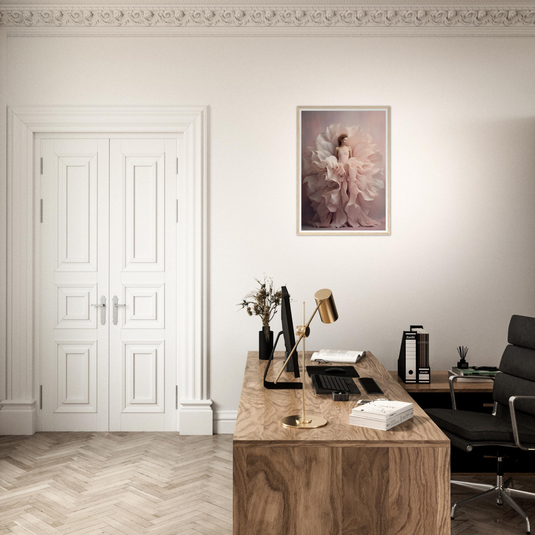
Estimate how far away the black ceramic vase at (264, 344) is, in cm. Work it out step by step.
Opposite edges: (263, 330), (263, 359)
Actual size parallel to the image plane ≈ 20.1 cm
Size in the image = 359 - 330 = 29 px
Focal length ≈ 470 px
Distance from the camera = focal length · actual size / size in the image = 470 · 20.1 / 29 = 325.8 cm
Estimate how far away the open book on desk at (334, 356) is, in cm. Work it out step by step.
Opposite edges: (312, 355), (361, 357)
Actual size parallel to the image plane ≈ 32.7 cm
Size in the image = √((361 - 312)² + (357 - 355)²) = 49 px
Distance from the camera = focal length · actual size / size in the image = 470 · 32.7 / 49 = 313.7 cm
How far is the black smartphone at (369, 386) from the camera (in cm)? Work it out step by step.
Opposite edges: (358, 378), (383, 394)
Actual size parallel to the image plane ≈ 15.2 cm
Size in the image = √((383 - 358)² + (394 - 378)²) = 30 px
Distance from the camera = focal length · actual size / size in the image = 470 · 15.2 / 30 = 238.1 cm
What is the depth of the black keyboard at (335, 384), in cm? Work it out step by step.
Opposite edges: (312, 384), (356, 384)
Actual size parallel to the image plane ≈ 22.8 cm
Size in the image = 356 - 312 = 44 px
Distance from the camera = focal length · actual size / size in the image = 470 · 22.8 / 44 = 243.5 cm
